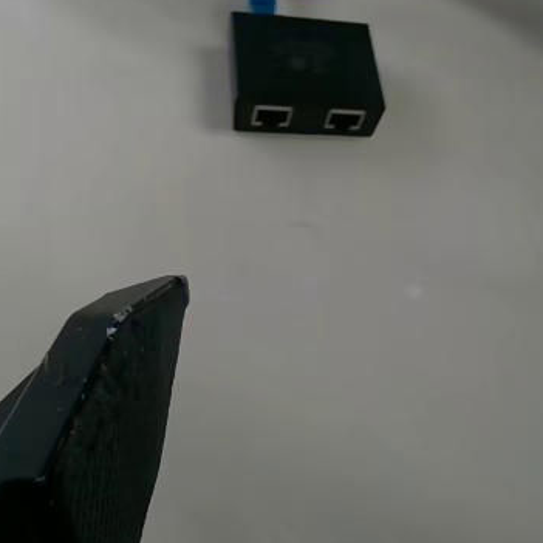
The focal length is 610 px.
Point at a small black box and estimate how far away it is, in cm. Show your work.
Location: (305, 78)
Endpoints: (235, 71), (378, 77)
Apparent size = √((378 − 235)² + (77 − 71)²) = 143 px
Real size ≈ 4.8 cm
Depth = focal length × real size ÷ apparent size = 610 × 4.8 ÷ 143 = 20.5 cm
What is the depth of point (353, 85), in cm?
20.2
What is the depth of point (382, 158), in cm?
21.0
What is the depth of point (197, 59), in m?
0.211
